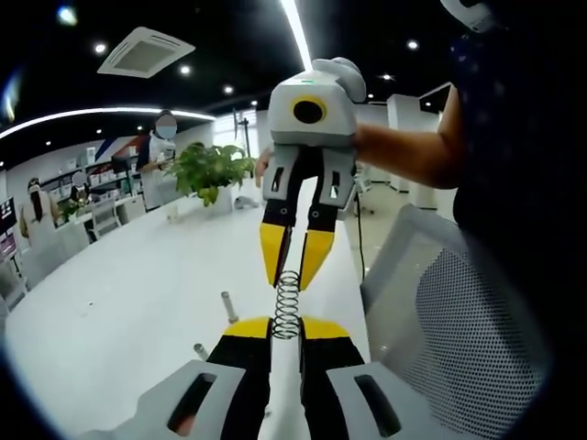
camera-to-spot at pixel <197, 76> minus camera-to-spot at pixel <267, 170>?
Options: 246.8 cm | 368.8 cm | 165.1 cm | 551.3 cm
246.8 cm

The spot at pixel <305, 270> is how far from the spot at pixel <267, 170>?
Options: 43.2 cm | 4.5 cm | 20.4 cm | 9.6 cm
9.6 cm

For the spot at pixel <279, 203> and the spot at pixel <204, 286>, whose distance to the camera is larger?
Options: the spot at pixel <279, 203> | the spot at pixel <204, 286>
the spot at pixel <204, 286>

